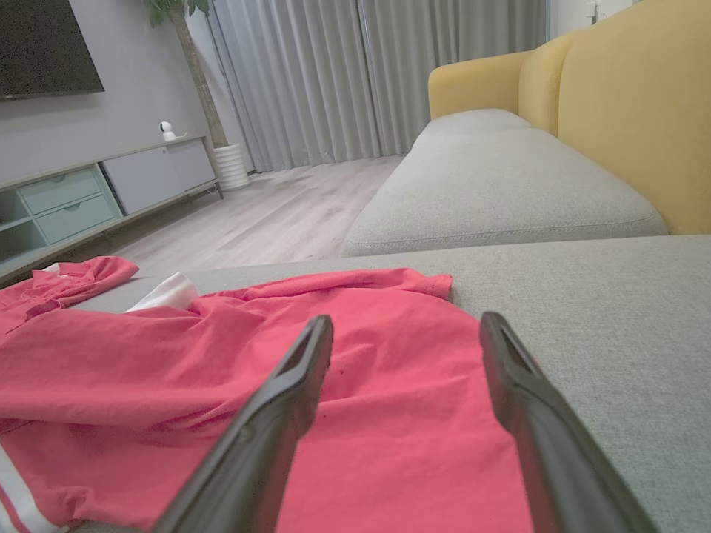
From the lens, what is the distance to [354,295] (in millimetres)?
311

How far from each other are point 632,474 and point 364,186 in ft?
8.433

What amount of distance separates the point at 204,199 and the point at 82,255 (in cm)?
115.1

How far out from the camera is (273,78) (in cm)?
378.8

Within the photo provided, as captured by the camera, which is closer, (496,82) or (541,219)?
(541,219)

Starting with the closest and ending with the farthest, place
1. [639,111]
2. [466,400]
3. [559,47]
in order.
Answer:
[466,400]
[639,111]
[559,47]

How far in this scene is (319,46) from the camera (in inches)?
139.53

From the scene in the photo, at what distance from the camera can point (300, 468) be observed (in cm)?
19.2

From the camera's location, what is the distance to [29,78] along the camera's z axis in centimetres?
210.2

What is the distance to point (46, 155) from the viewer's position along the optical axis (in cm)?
221.3

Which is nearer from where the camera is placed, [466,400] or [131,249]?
[466,400]

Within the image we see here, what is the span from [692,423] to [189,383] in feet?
1.008

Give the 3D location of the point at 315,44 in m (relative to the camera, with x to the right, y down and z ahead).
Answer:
(-0.358, -2.035, 3.544)

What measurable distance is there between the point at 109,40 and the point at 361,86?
1929 millimetres

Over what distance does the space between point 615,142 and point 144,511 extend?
1.002 metres

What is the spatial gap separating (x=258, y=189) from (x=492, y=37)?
2390mm

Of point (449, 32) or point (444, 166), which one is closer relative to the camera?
point (444, 166)

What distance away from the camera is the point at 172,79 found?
312.8 cm

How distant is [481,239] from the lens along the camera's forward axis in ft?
1.892

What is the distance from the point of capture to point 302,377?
84 millimetres

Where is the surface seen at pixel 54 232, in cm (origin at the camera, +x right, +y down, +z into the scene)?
(-148.2, -16.6, 196.2)

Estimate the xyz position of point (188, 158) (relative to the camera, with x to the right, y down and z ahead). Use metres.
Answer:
(-1.190, -0.769, 2.837)

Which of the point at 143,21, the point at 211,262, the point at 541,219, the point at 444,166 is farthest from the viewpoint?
the point at 143,21
